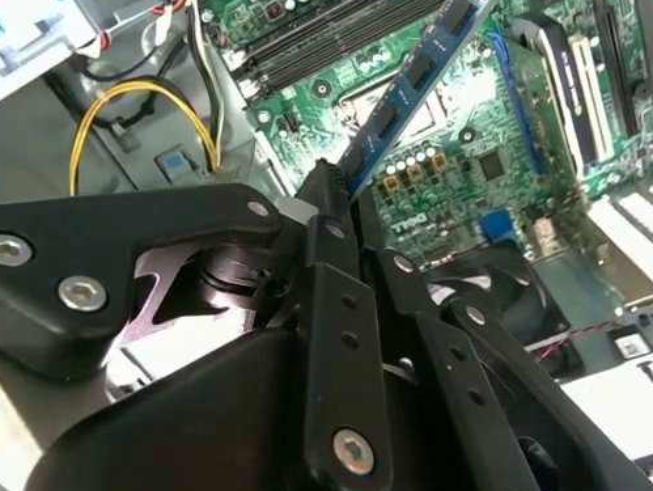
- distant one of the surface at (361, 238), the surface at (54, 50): The surface at (54, 50)
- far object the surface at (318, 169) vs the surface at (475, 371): The surface at (318, 169)
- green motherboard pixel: (470, 143)
